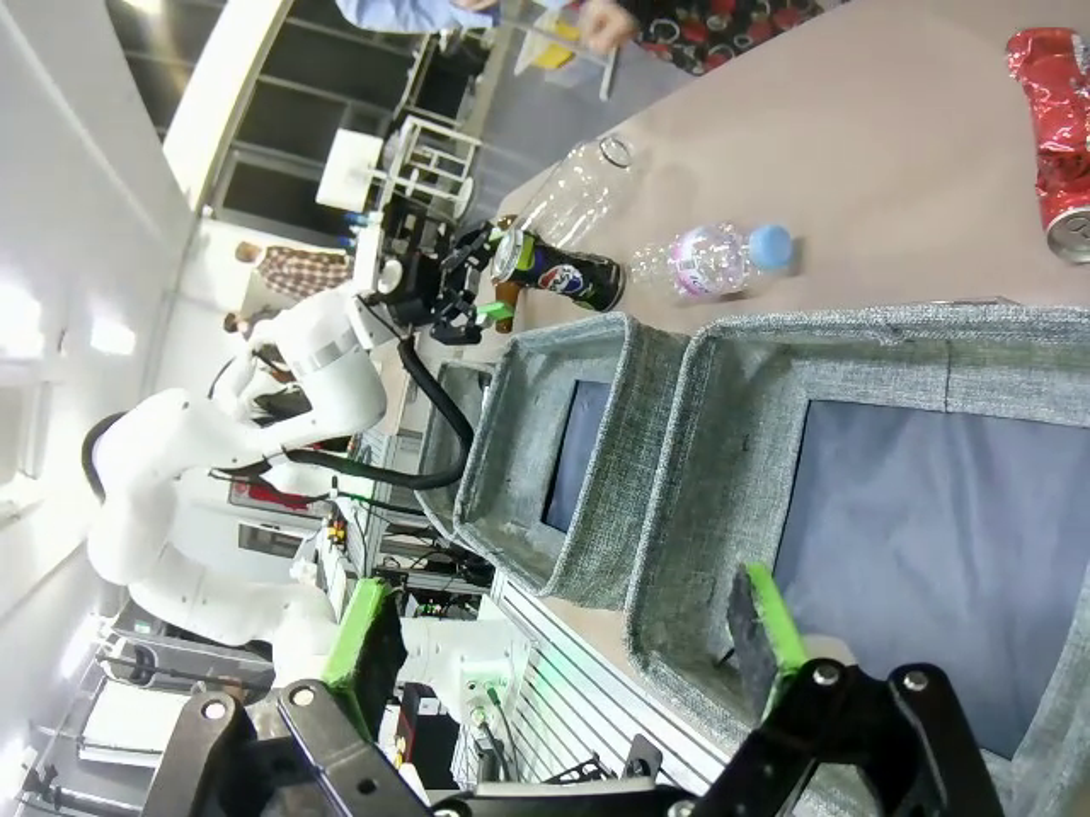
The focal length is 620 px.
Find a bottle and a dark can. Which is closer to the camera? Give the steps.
Bottle: pixel (717, 259), depth ≈ 43.5 cm
Dark can: pixel (588, 279), depth ≈ 64.1 cm
Compare the depths: 43.5 < 64.1
Closer: bottle
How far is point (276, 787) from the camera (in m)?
0.087
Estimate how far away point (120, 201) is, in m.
3.101
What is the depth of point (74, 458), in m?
3.138
